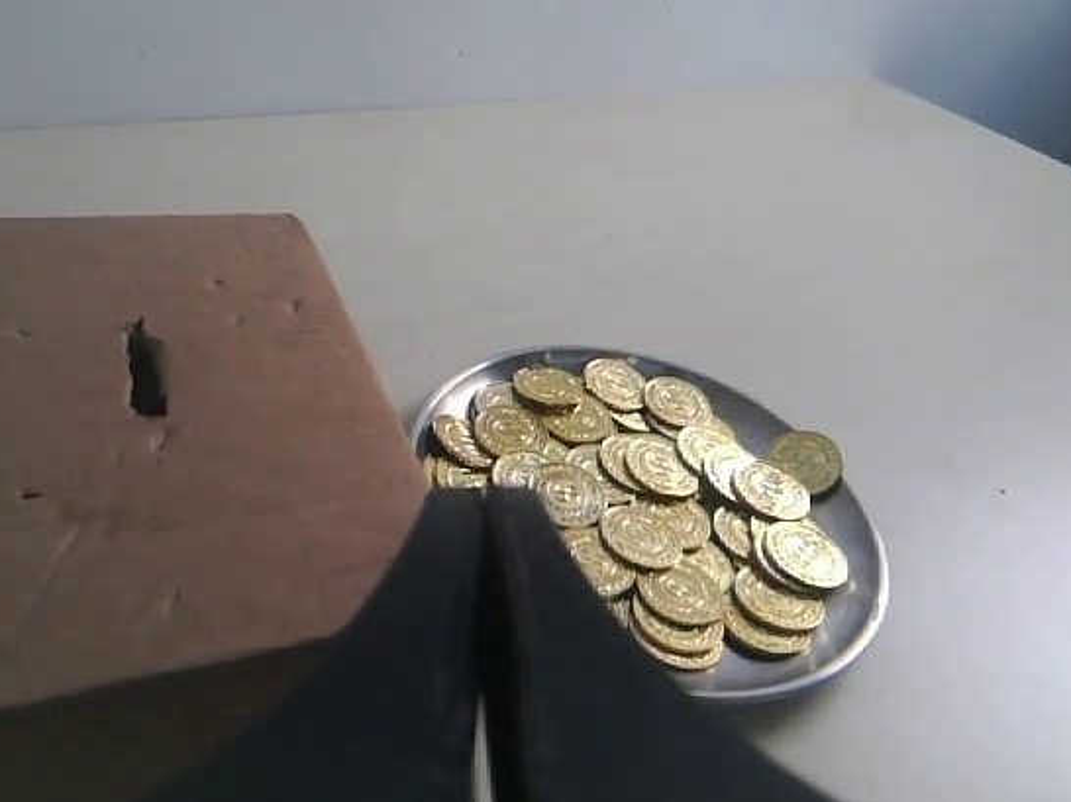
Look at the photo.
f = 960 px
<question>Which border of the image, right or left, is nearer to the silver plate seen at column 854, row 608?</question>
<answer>right</answer>
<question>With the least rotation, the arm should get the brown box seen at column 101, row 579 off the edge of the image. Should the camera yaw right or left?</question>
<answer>right</answer>
